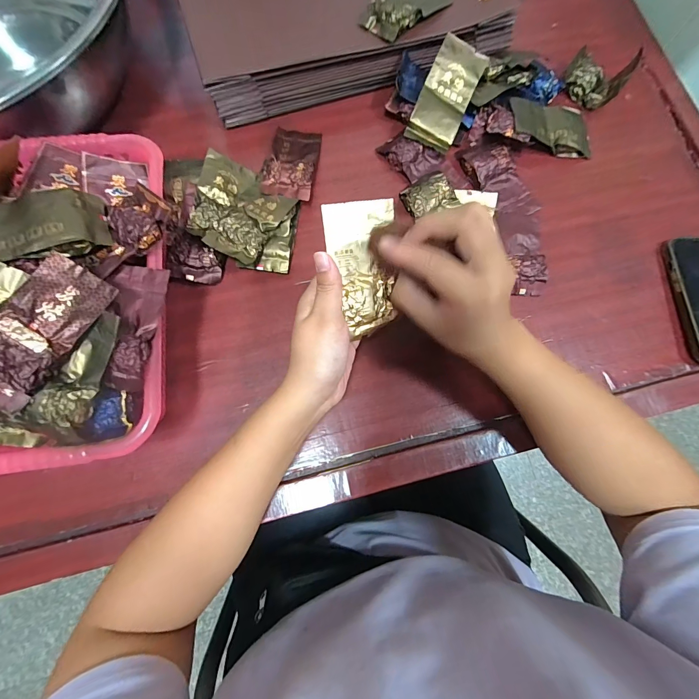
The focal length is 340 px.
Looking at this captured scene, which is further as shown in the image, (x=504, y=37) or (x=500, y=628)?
(x=504, y=37)

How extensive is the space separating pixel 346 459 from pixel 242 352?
0.156 metres

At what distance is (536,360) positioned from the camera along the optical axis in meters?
0.291

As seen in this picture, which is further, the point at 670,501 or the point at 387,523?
the point at 387,523

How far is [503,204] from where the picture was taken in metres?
0.413

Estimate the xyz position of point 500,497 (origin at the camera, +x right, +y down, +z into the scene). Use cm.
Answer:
(24.3, 23.8, 55.1)

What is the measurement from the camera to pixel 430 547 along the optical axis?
1.346ft

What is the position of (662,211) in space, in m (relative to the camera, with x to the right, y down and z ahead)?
(0.385, -0.170, 0.422)

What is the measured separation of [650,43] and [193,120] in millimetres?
641

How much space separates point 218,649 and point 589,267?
0.699 m

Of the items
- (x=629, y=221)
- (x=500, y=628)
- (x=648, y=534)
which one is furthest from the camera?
(x=629, y=221)

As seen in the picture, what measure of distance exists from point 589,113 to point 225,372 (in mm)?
570

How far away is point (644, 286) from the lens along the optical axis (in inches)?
15.84

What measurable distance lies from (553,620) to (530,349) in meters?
0.207

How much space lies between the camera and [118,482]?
32.7 cm

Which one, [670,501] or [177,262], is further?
[177,262]

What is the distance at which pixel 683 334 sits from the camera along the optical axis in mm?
377

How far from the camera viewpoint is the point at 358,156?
434 mm

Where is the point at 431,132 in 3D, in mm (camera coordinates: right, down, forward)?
(98, -260, 412)

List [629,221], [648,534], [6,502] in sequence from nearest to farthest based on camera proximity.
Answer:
[648,534], [6,502], [629,221]

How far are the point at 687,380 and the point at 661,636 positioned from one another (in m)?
0.254

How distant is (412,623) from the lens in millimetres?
270

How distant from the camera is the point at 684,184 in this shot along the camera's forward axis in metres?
0.436
